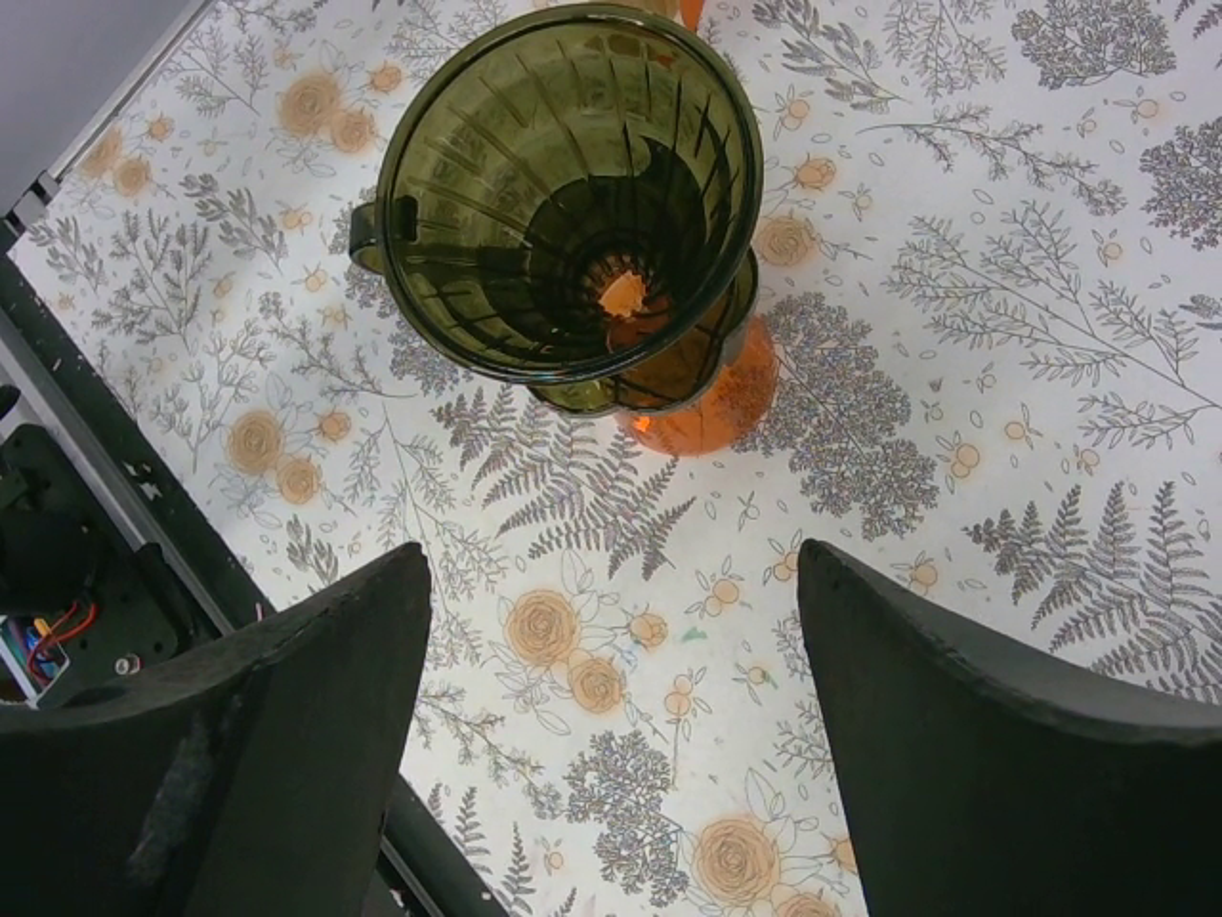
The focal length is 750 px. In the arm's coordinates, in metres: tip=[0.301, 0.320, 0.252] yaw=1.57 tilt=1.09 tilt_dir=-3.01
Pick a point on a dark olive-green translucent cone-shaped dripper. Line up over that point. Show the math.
Dark olive-green translucent cone-shaped dripper: pixel (579, 153)
Going straight down, the gripper lands at: (736, 594)
Error right in the image ≈ -0.025 m
Error up in the image ≈ 0.133 m
Image right, in the arm's axes = (cos(yaw), sin(yaw)) = (cos(1.57), sin(1.57)) = (0.001, 1.000)
Image up, in the arm's axes = (-sin(yaw), cos(yaw)) = (-1.000, 0.001)
Move = error right × image right + error up × image up = -0.025 × (0.001, 1.000) + 0.133 × (-1.000, 0.001) = (-0.133, -0.025) m
Target = tip + move = (0.301, 0.320) + (-0.133, -0.025) = (0.168, 0.295) m
Length of the move = √((-0.133)² + (-0.025)²) = 0.135 m
Lined up before the move (within 0.02 m)? 0.135 ≥ 0.02, so no
